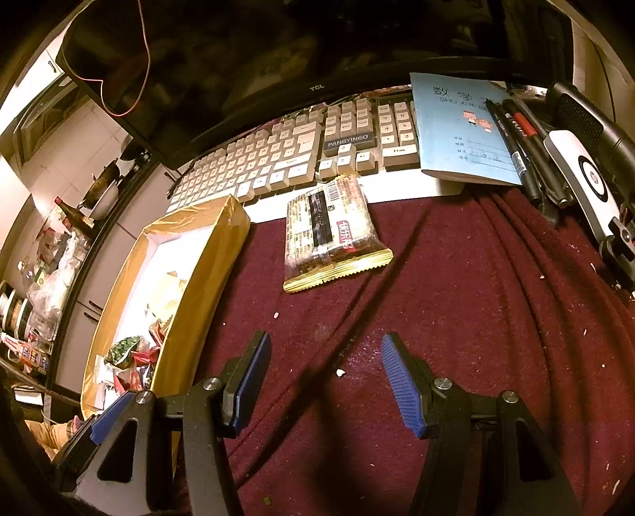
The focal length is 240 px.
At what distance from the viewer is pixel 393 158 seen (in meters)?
0.193

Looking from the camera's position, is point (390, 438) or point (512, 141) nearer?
point (390, 438)

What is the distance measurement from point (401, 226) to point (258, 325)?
0.134 metres

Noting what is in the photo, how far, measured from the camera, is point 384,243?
0.177 meters

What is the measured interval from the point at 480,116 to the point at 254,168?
0.262m

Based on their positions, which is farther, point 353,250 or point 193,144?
point 193,144

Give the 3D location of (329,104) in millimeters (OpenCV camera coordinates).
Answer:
(7, -219, 262)

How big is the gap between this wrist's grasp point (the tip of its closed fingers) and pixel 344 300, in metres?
0.043

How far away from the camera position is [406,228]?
0.578 feet

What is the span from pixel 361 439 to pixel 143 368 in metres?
0.185

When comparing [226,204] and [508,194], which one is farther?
[226,204]

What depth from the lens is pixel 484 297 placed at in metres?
0.126

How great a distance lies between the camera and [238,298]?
0.207 m

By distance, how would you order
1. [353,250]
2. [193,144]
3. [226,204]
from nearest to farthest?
1. [353,250]
2. [226,204]
3. [193,144]

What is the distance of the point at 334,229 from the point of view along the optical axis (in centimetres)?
17.8

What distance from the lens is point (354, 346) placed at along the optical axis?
0.145 metres

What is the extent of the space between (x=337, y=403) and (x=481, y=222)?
15.8cm

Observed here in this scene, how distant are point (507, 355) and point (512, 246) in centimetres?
7.4

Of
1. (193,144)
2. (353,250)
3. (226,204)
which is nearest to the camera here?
(353,250)

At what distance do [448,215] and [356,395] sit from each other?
14.3cm

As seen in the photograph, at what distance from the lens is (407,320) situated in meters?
0.141

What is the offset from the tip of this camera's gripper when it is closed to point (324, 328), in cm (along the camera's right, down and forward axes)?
(-0.1, 0.0, 3.1)

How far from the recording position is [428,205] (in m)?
0.179

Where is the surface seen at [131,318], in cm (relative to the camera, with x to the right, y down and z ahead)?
(-28.2, 6.5, 27.4)

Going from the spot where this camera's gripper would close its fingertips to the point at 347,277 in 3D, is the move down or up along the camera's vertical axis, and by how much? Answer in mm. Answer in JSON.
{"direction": "up", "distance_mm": 34}

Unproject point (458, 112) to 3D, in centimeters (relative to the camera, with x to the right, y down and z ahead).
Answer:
(12.9, -15.4, 17.0)

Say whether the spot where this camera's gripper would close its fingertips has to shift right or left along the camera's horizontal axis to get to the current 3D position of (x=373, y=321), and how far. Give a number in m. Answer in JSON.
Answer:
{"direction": "right", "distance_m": 0.030}
